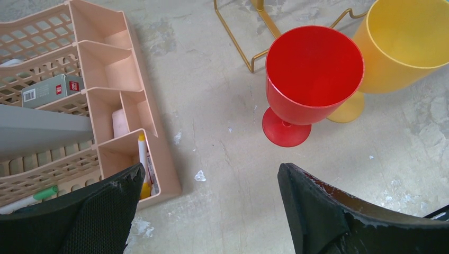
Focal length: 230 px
### Suppose I flip the picture like a mirror. Where does the yellow cup @ column 401, row 36 land relative to the red cup @ column 315, row 65: right or left?
left

### Suppose a fan blew on the yellow cup @ column 401, row 36 from the side that faces away from the centre of the picture. Which way would it get pushed, left or right?
left

